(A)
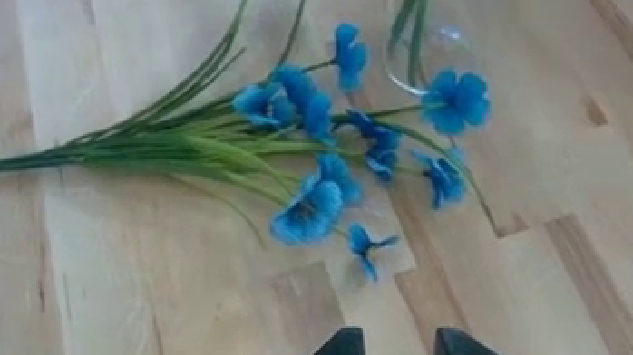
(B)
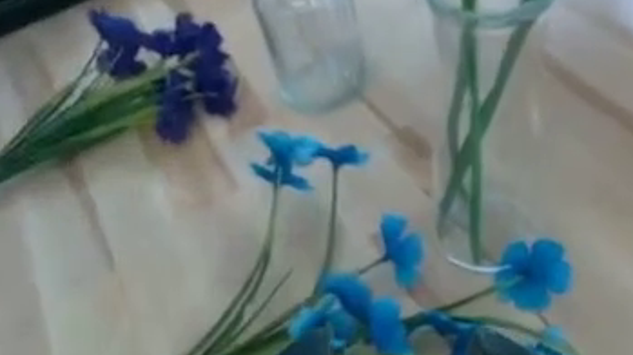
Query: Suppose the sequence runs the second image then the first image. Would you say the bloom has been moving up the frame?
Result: yes
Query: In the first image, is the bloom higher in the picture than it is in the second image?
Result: yes
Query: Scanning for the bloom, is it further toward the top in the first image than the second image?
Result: yes
